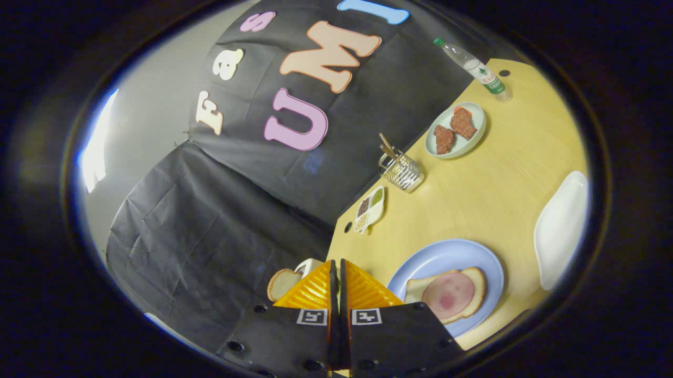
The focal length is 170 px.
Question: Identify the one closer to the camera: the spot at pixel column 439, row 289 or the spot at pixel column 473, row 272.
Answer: spot at pixel column 473, row 272

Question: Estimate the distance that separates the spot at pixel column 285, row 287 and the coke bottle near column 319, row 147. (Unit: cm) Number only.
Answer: no coke bottle in view

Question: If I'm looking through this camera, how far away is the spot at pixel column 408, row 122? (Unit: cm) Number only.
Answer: 61.9

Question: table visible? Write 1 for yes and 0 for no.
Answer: 1

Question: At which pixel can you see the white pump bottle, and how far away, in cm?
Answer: no white pump bottle visible

